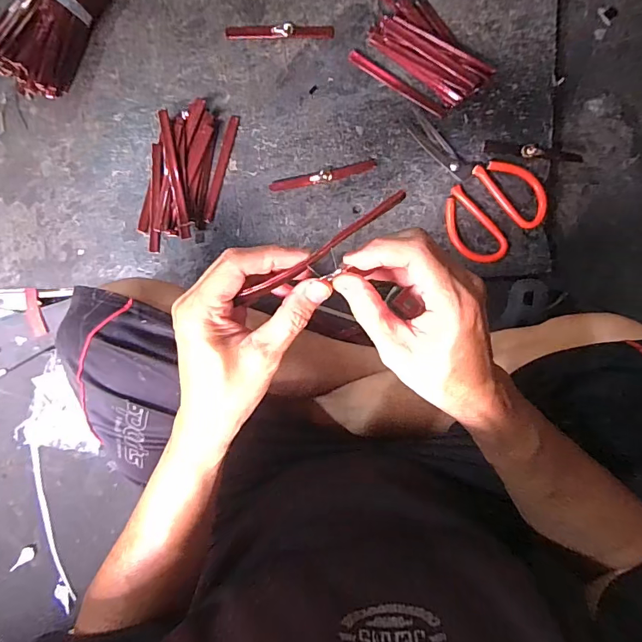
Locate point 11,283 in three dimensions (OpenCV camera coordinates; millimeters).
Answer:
(-442, -54, 614)

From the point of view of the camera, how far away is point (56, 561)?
0.607 m

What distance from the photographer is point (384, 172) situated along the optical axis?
576 mm

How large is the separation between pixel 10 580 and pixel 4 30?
28.80 inches

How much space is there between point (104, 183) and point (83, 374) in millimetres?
322

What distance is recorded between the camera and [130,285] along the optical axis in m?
0.438

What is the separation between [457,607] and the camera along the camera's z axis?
258mm

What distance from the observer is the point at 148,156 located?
23.23 inches

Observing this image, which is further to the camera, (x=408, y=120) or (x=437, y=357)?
(x=408, y=120)

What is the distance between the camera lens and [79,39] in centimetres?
57.1

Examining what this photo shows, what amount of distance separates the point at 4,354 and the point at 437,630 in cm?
65.9

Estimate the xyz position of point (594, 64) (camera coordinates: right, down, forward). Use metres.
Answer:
(0.362, -0.339, 0.568)

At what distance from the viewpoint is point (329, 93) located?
57.6 centimetres

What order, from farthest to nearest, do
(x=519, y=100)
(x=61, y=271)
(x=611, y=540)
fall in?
(x=61, y=271) → (x=519, y=100) → (x=611, y=540)

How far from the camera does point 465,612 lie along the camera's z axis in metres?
0.254

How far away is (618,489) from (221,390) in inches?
12.37

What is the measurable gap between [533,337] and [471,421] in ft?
0.659

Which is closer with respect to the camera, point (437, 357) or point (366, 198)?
point (437, 357)

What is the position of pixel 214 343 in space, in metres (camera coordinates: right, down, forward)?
(-0.066, 0.014, 0.265)

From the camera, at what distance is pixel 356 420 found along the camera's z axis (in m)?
0.522

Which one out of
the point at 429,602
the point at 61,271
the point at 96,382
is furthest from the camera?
the point at 61,271

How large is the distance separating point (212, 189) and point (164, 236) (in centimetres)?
9.3

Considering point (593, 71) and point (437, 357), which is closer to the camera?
point (437, 357)
